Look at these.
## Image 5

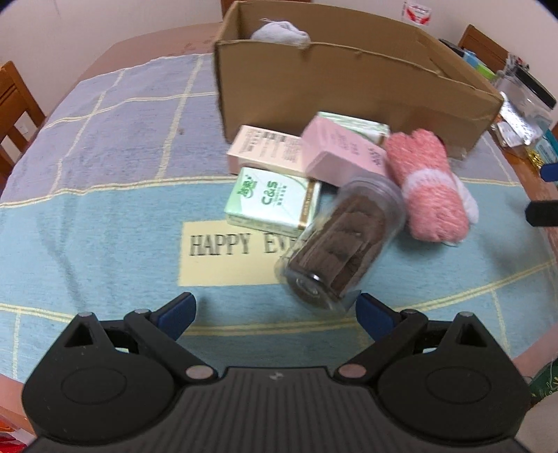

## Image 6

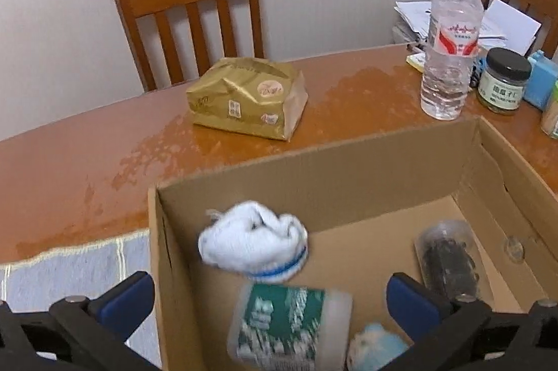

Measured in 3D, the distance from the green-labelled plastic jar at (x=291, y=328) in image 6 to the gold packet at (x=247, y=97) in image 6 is twenty-seven centimetres.
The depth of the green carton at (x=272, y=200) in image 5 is eighteen centimetres.
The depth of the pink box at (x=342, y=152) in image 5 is seventeen centimetres.
